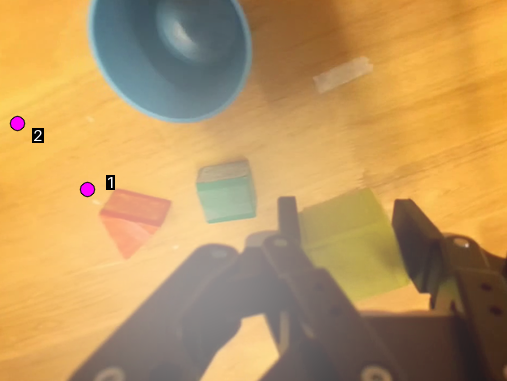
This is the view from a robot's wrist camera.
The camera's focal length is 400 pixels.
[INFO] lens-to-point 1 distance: 33.6 centimetres
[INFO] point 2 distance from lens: 31.2 centimetres
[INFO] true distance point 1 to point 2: 6.9 centimetres
